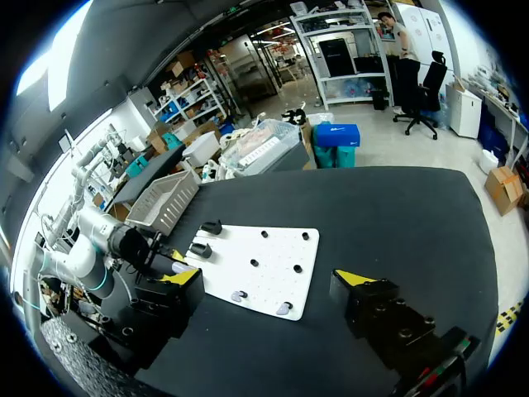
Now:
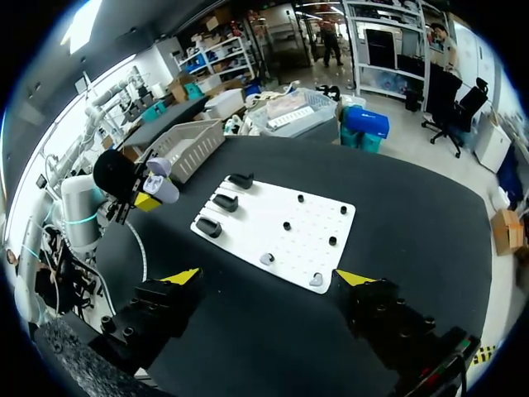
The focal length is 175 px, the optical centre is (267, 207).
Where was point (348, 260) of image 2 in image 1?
[318, 284]
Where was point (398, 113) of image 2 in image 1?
[369, 116]
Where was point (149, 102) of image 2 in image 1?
[130, 158]
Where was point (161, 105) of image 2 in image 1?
[142, 159]
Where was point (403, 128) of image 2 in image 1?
[377, 129]
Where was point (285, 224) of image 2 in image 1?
[252, 261]
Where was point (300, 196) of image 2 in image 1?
[263, 232]
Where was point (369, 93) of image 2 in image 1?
[337, 105]
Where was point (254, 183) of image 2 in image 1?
[223, 227]
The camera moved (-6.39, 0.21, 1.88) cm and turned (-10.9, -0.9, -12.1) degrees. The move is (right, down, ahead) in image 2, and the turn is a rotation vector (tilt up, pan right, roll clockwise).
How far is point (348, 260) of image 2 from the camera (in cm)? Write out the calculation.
Same point in image 1: (318, 284)
Lens distortion: too large to triangulate
Depth ≈ 23.8 cm
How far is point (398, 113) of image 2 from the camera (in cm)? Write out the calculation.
Same point in image 1: (369, 116)
Lens distortion: too large to triangulate
Depth ≈ 163.4 cm
